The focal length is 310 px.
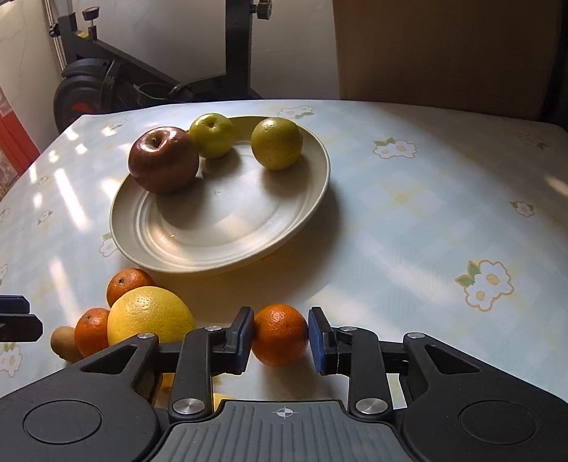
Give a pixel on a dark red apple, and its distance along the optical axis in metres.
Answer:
(163, 159), 0.247 metres

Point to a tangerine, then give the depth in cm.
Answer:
(281, 334), 13.2 cm

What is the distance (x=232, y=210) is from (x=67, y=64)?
3.290 ft

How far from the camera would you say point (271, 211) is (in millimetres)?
252

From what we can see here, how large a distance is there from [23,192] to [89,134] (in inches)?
6.18

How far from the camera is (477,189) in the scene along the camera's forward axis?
24.2 cm

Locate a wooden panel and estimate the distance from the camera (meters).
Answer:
(441,27), 0.291 meters

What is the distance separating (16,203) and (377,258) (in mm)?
521

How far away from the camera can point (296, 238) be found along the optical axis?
0.237 meters

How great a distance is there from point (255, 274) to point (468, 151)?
0.252 metres

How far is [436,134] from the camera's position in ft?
1.003

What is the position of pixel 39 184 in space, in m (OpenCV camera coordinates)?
(-0.388, -0.079, 0.379)

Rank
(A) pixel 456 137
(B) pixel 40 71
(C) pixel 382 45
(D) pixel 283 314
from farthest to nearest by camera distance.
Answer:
(B) pixel 40 71 > (C) pixel 382 45 > (A) pixel 456 137 > (D) pixel 283 314

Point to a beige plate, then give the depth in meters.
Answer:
(196,239), 0.246 meters

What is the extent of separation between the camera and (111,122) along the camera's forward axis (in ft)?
1.527

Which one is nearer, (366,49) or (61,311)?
(61,311)

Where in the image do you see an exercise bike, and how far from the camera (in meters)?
(129, 77), 0.778 meters

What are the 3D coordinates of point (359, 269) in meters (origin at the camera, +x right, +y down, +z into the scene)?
(0.052, 0.027, 0.210)

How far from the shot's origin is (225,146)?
0.297 metres

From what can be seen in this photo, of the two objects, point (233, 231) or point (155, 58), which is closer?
point (233, 231)

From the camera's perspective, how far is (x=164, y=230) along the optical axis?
258 millimetres

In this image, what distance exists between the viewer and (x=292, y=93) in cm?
104.6
